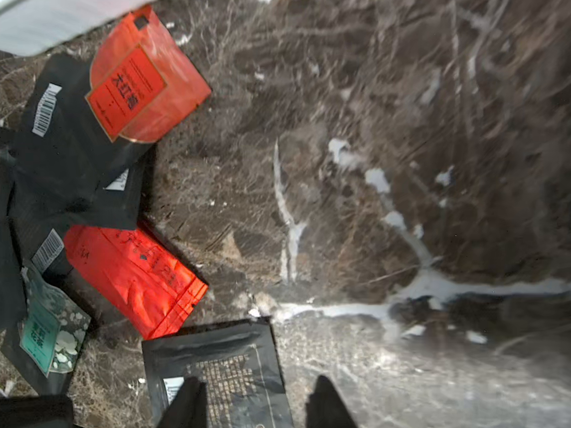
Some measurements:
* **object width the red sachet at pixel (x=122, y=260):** 4.9 centimeters.
